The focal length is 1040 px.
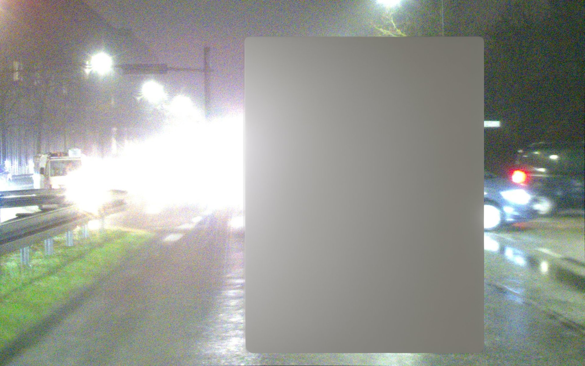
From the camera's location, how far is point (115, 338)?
9.15 m

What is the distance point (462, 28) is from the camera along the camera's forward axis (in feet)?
193

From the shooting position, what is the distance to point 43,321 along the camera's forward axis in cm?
909

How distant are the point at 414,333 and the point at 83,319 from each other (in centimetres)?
318

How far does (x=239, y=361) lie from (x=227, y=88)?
34484 mm

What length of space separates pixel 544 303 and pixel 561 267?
363 cm

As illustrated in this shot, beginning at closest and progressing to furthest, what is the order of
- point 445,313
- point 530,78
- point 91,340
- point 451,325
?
1. point 91,340
2. point 451,325
3. point 445,313
4. point 530,78

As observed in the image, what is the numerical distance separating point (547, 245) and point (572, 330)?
8662 millimetres

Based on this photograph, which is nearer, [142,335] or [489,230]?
[142,335]

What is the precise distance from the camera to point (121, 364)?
798 centimetres

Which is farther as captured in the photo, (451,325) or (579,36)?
(579,36)

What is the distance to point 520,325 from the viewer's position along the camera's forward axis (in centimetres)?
992

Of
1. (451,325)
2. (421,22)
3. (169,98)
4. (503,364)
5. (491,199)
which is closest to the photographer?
(503,364)

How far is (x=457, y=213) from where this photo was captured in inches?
836

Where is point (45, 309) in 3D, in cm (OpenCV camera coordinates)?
(-225, 119, 961)

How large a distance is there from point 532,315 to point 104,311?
436 cm

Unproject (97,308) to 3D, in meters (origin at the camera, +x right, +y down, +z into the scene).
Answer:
(-2.02, 1.34, 10.89)

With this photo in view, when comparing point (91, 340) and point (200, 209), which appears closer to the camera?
point (91, 340)

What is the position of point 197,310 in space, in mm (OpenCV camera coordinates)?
(-962, 1337, 10758)

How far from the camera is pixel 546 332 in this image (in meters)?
9.55

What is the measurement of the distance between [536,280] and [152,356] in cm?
661

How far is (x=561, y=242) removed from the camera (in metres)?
18.9

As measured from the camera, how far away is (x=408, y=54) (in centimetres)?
5529
